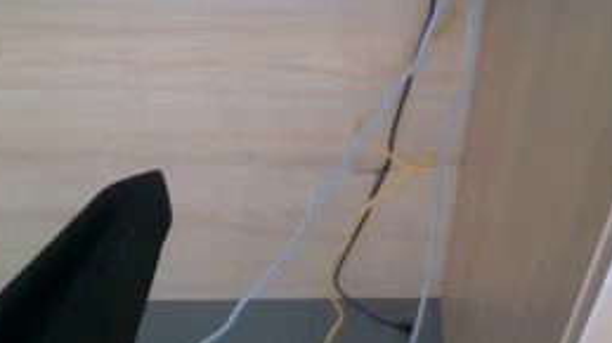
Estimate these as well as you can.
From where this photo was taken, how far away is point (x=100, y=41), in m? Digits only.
0.965
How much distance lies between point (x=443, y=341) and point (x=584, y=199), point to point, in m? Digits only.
0.724
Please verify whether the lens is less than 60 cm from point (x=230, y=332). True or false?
false
